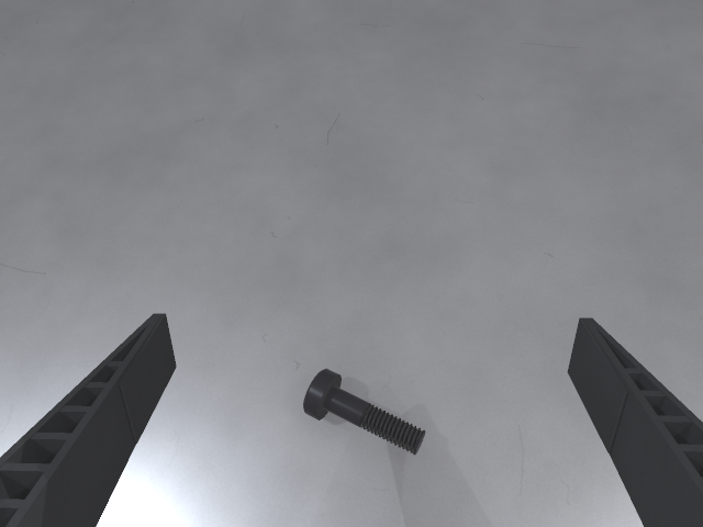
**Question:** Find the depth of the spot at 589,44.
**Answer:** The spot at 589,44 sits about 319 mm away.

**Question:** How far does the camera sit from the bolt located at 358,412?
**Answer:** Approximately 199 mm.

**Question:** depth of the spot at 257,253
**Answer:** Depth: 261 mm.

